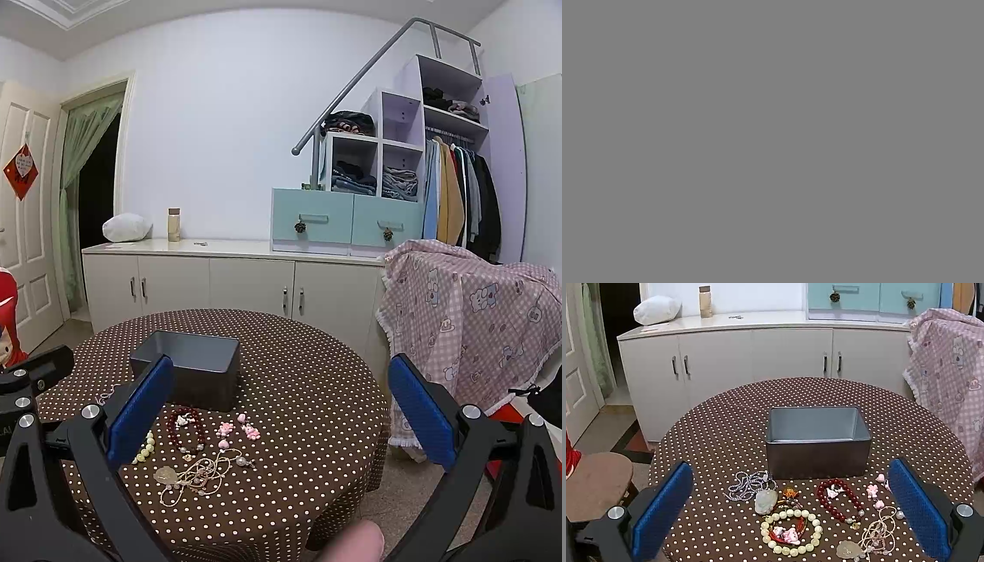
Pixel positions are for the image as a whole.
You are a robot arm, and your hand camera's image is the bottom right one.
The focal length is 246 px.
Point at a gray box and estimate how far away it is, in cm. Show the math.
Position in the image: (818, 442)
Edges: (765, 443), (871, 442)
Span in pixels = sqrt((871 - 765)^2 + (443 - 442)^2) = 106 px
Real span ≈ 13.8 cm
Depth = focal length * real span / span in pixels = 246 * 13.8 / 106 = 32.0 cm
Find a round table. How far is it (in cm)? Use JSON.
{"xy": [718, 433], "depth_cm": 43.6}
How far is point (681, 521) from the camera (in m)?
0.26
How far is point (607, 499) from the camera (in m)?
0.54
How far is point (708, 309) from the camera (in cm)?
135.4
